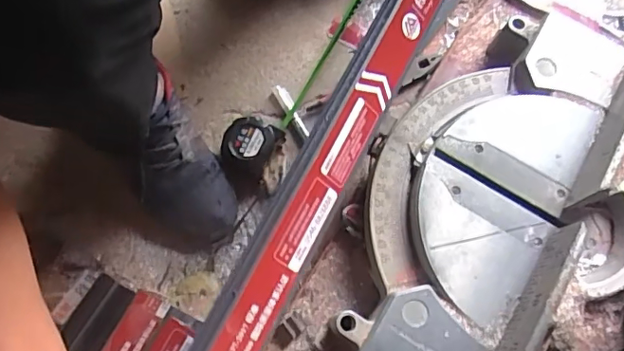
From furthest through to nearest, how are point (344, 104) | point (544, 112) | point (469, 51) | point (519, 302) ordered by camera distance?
point (469, 51), point (544, 112), point (519, 302), point (344, 104)

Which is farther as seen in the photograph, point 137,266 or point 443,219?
point 137,266

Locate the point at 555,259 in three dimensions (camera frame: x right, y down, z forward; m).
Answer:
(0.233, 0.080, 0.510)

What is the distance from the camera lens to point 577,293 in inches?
20.47

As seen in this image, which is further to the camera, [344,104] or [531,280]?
[531,280]

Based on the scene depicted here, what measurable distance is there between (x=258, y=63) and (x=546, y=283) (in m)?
0.453

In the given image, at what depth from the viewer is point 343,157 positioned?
1.405 ft

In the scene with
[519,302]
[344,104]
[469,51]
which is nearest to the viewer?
[344,104]

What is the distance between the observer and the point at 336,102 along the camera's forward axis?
434mm

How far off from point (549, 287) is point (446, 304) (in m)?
0.098

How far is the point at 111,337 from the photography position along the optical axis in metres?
0.548

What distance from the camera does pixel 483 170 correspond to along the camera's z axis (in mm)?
583

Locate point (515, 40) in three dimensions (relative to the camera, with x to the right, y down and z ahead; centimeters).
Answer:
(26.3, -17.5, 68.7)

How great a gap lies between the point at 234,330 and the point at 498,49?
0.522 meters

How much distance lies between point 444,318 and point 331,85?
339 millimetres

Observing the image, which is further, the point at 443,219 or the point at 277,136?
the point at 277,136

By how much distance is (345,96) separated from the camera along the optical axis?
0.430m

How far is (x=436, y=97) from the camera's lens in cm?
62.7

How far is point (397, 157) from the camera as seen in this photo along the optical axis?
0.596 metres

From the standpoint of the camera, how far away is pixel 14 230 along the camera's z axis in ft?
1.223

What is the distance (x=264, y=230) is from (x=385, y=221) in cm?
20.8

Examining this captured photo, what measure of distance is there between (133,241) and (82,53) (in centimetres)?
42.6

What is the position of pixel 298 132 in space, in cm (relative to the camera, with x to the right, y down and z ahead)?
(-1.8, -5.6, 69.1)
